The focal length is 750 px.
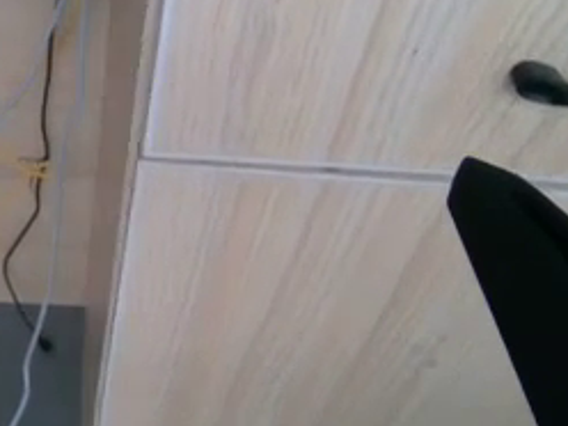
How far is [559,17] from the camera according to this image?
30.3 cm

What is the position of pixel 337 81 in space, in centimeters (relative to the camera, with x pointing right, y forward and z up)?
(2.0, 31.0, 5.1)

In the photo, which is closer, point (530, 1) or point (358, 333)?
point (530, 1)

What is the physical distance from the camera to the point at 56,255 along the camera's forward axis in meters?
1.003

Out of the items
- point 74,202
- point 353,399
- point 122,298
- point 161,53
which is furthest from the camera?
point 74,202

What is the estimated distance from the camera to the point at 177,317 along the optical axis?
1.360 ft

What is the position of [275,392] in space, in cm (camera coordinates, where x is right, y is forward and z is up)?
(-0.6, 48.0, -11.2)

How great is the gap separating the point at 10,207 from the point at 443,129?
728 mm

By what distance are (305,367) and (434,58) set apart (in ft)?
0.719

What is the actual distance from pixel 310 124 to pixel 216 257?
0.300ft

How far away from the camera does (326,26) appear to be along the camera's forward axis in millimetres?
290

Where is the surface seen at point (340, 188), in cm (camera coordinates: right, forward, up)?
(2.4, 35.4, 1.0)

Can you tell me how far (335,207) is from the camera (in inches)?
14.29

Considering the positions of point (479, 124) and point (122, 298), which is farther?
point (122, 298)

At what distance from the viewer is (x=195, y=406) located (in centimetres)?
48.5

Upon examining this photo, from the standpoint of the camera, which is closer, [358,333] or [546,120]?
[546,120]

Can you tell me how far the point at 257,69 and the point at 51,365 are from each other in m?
0.828

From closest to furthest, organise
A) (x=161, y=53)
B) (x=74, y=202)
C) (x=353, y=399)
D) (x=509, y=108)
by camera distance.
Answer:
1. (x=161, y=53)
2. (x=509, y=108)
3. (x=353, y=399)
4. (x=74, y=202)

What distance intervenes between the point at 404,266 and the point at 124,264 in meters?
0.139

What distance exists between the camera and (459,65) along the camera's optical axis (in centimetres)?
31.3

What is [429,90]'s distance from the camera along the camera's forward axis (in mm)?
319

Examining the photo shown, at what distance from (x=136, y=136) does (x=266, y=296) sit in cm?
12.0

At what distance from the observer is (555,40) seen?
1.018 ft
